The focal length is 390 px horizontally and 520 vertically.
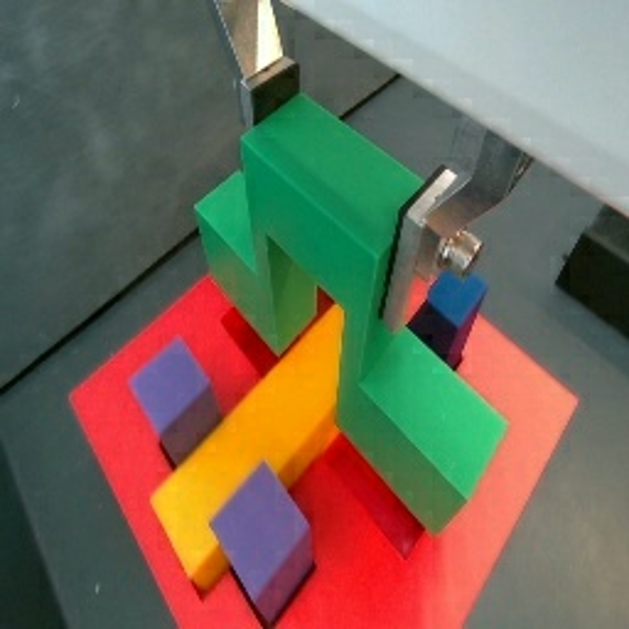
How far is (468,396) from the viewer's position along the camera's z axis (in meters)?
0.159

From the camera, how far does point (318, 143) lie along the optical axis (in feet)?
0.459

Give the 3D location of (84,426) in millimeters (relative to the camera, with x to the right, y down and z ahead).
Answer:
(-138, 51, 238)

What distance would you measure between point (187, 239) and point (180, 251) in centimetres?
1.4

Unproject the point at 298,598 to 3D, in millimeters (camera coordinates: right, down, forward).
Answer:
(-4, 106, 193)

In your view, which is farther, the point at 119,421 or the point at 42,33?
the point at 42,33

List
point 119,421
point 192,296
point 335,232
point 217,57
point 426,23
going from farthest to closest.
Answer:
point 217,57 > point 192,296 > point 119,421 > point 335,232 > point 426,23

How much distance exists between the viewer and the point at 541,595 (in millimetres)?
235

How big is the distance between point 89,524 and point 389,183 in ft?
0.868

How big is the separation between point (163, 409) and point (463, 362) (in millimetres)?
184

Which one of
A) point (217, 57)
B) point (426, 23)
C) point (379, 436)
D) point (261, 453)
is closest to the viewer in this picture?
point (426, 23)

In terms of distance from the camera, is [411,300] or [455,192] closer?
[455,192]

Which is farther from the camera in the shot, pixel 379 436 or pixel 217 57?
pixel 217 57

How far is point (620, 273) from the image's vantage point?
0.981ft

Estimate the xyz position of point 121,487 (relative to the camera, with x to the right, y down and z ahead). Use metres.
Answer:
(-0.106, 0.073, 0.219)

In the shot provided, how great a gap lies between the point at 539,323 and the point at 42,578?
1.300ft

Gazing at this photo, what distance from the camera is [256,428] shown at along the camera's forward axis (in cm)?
20.4

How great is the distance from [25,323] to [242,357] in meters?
0.201

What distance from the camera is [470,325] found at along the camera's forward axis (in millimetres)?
226

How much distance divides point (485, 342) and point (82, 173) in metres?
0.342

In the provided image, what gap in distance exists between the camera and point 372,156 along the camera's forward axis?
0.136m

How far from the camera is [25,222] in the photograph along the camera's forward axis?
31.5 centimetres

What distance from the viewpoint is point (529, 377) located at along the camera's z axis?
244 millimetres
